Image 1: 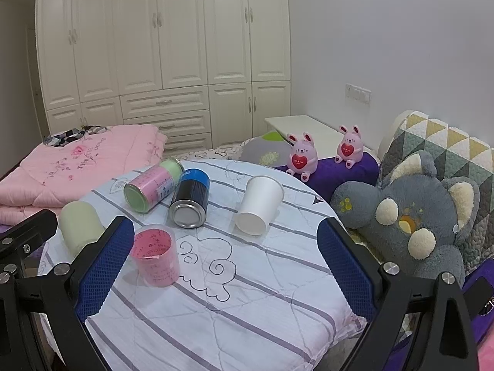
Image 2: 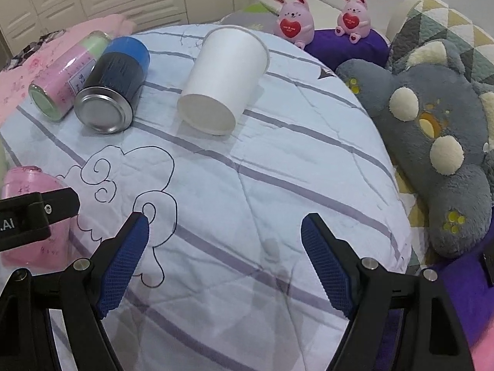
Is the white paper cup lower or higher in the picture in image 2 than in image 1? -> higher
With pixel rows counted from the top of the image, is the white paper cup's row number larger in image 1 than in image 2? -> yes
